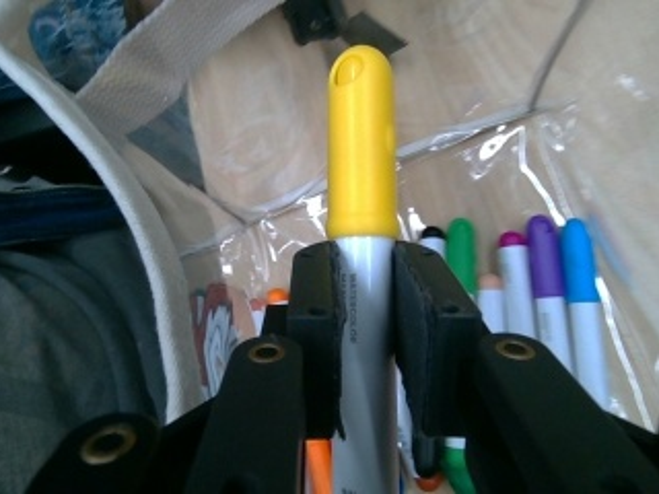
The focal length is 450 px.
What's the camera's distance to the yellow-capped marker at (363, 155), in millimeters? 120 millimeters
How wide is the yellow-capped marker at (363, 155) where the fingers would close on it, in millimeters? 20 millimeters
